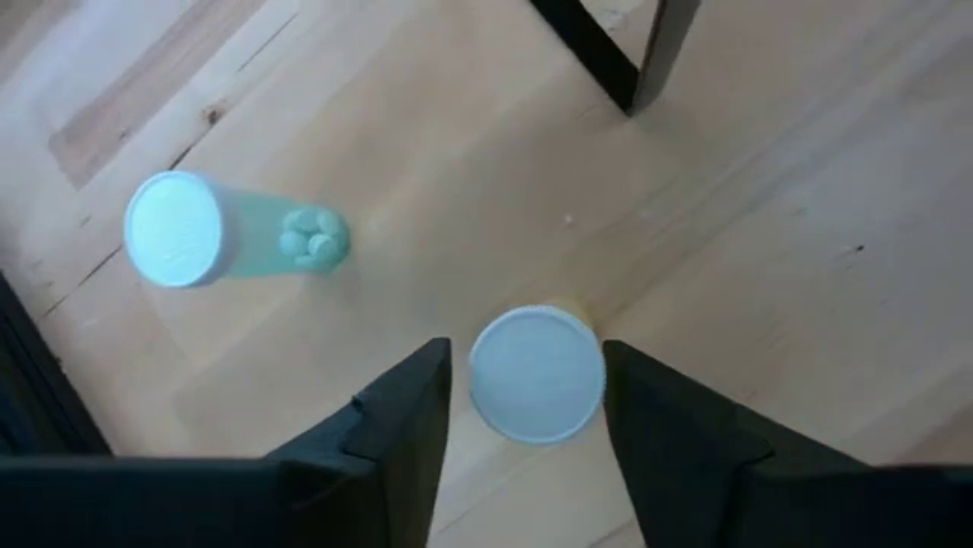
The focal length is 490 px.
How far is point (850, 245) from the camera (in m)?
0.14
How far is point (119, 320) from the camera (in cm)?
18.9
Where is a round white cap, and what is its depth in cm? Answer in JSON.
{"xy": [177, 230], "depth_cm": 10.9}
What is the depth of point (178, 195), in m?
0.11
